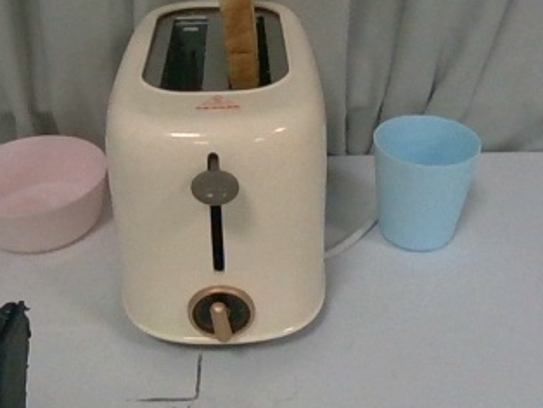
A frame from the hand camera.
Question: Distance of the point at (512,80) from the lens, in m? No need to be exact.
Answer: 0.59 meters

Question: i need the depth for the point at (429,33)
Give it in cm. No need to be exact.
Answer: 55 centimeters

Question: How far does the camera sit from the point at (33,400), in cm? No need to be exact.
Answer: 41 centimeters

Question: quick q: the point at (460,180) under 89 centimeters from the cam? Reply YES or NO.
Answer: YES

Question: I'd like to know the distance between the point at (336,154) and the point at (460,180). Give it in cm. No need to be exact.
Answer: 16 centimeters

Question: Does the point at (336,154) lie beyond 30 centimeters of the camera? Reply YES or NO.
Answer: YES

